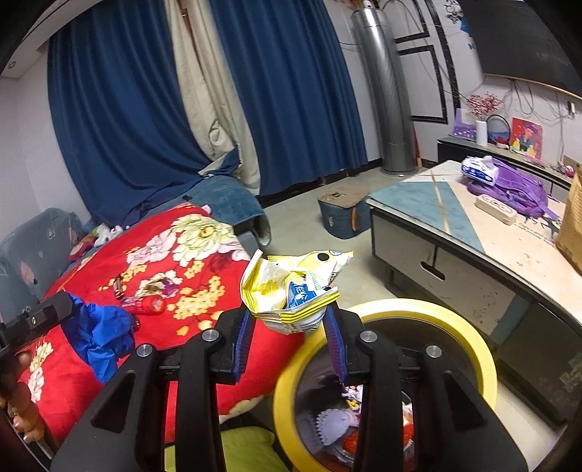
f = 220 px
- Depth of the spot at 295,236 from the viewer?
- 1.50m
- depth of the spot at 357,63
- 1.69m
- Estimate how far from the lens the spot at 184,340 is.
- 0.22m
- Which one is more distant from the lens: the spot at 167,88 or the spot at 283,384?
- the spot at 167,88
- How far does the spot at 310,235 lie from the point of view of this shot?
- 1.48m
